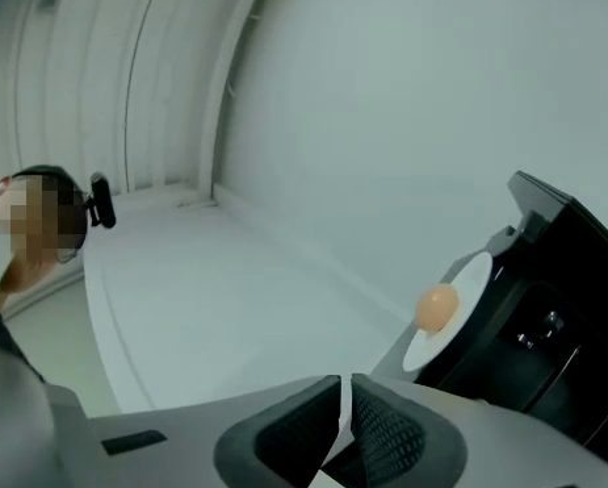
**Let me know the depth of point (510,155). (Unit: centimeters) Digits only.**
41.9

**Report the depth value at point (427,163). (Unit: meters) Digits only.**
0.630

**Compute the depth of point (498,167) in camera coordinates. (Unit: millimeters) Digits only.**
458

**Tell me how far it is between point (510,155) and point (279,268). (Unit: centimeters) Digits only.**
117.3

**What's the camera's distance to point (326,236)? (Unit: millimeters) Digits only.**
1036

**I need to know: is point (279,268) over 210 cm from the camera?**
No.

